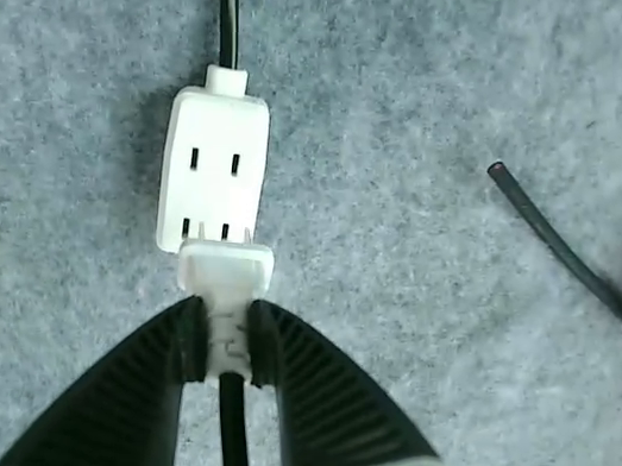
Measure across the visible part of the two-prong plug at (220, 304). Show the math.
Actual size ≈ 3.4 cm
Opposite edges: (211, 377), (228, 242)
Size in pixels = sqrt((228 - 211)^2 + (377 - 242)^2) = 136 px
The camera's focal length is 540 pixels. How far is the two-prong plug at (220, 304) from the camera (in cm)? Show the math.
Distance = focal length * actual size / size in pixels = 540 * 3.4 / 136 = 13.5 cm
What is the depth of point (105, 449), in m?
0.08
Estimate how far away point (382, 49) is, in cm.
18.8
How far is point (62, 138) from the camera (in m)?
0.18
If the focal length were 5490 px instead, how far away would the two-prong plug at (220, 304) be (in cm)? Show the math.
Distance = focal length * actual size / size in pixels = 5490 * 3.4 / 136 = 137.2 cm
